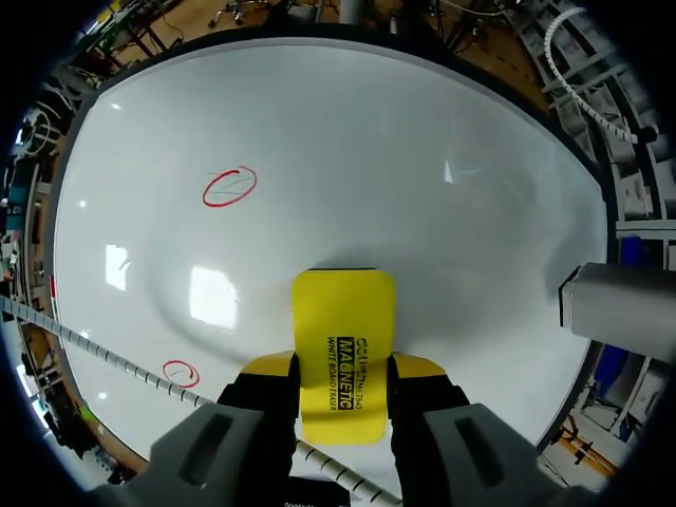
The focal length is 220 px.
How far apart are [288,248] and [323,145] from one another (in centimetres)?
7.1

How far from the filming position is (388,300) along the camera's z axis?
0.332 ft

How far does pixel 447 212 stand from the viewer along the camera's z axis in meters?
0.138

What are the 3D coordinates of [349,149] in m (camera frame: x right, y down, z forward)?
(0.004, -0.071, 0.133)

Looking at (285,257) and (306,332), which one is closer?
(306,332)

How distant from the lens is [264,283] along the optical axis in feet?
0.438

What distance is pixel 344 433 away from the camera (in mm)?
96

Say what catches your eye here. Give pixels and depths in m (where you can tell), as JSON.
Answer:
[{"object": "eraser", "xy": [342, 349], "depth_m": 0.098}, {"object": "probe", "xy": [623, 311]}]

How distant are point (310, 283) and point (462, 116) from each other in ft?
0.571

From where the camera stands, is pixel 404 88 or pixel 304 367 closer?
pixel 304 367

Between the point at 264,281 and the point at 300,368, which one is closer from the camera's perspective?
the point at 300,368

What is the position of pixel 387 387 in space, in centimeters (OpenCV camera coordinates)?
(2.1, 6.3, 9.6)

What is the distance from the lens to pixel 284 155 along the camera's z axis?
0.131 m

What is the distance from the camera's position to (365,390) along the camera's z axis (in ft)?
0.317

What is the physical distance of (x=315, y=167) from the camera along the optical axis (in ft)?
0.434

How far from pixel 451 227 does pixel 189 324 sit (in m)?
0.201

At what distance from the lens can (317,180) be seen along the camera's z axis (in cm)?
13.3
